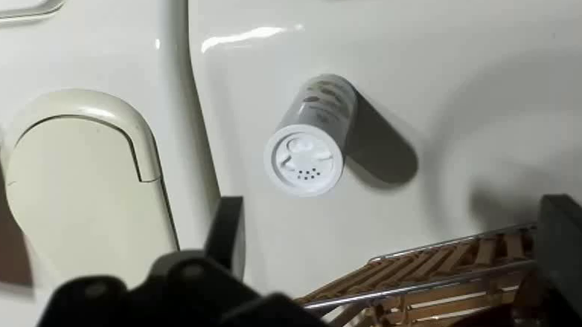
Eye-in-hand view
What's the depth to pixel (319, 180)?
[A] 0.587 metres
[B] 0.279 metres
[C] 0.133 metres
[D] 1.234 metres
B
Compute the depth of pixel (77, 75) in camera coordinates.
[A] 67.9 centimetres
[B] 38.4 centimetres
B
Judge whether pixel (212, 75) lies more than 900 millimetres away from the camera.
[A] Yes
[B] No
B
